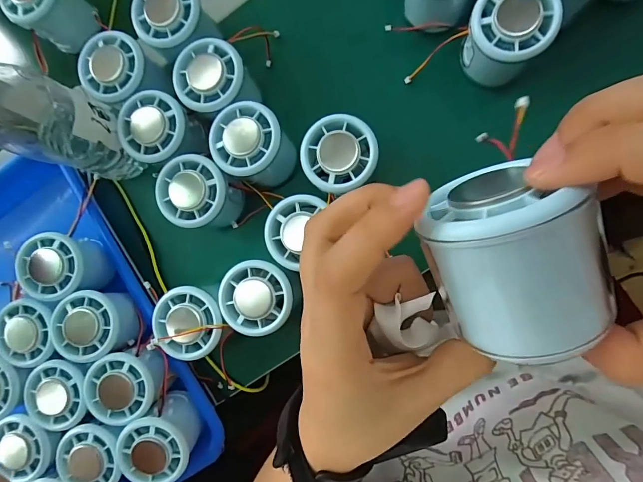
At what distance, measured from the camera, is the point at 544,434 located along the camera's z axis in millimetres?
238

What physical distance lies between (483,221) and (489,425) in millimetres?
233

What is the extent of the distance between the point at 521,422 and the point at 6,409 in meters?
0.411

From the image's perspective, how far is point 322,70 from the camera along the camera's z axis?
0.349 meters

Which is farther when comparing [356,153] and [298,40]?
[298,40]

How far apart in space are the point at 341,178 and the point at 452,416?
0.738 ft

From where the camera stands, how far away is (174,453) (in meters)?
0.294

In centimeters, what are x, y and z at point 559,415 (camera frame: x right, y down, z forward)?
(15.6, 11.5, 24.3)

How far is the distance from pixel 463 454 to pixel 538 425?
6.2 cm

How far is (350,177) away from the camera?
0.900 ft

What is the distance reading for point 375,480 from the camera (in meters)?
0.271

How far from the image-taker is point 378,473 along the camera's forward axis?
0.918 ft

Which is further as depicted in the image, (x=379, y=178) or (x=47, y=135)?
(x=379, y=178)

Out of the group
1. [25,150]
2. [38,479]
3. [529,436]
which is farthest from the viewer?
[38,479]

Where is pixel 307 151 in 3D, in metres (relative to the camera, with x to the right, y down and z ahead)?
(-0.010, -0.067, 0.279)

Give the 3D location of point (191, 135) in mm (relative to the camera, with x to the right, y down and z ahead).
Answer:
(-107, -87, 306)

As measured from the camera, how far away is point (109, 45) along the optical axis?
1.000 feet

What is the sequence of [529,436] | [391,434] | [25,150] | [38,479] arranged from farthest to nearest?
[38,479]
[25,150]
[529,436]
[391,434]

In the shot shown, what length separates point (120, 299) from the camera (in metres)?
0.325

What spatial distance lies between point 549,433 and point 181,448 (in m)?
0.264

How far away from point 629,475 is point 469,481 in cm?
9.2

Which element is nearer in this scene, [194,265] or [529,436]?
[529,436]

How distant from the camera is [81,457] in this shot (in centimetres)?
30.3
